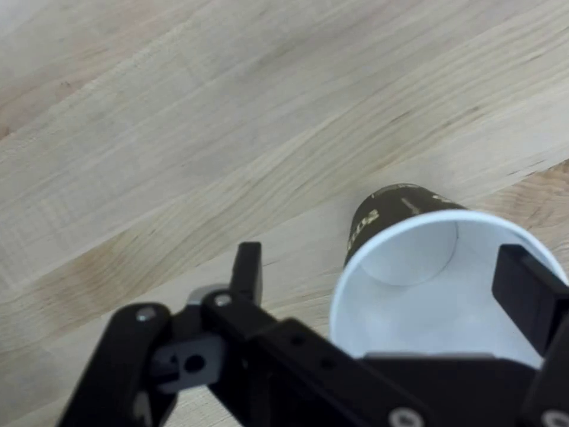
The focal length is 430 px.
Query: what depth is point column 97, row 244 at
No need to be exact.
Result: 0.29 m.
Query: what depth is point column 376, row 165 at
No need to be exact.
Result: 0.25 m.
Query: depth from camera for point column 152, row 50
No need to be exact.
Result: 0.25 m.
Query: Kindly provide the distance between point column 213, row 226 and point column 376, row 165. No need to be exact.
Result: 0.11 m.
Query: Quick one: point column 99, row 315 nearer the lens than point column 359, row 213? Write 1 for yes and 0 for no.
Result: 0
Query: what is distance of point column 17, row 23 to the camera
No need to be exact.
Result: 0.25 m.
